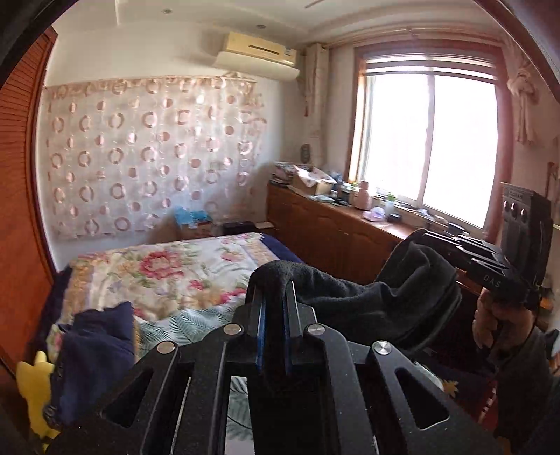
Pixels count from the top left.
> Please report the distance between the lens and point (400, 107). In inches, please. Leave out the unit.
53.7
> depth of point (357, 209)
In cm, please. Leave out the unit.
165.8
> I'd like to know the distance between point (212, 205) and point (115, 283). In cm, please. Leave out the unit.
130.1
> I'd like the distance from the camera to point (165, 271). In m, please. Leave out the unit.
1.049
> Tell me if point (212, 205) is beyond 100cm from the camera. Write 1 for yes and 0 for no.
1
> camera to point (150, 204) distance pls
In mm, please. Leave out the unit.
1706
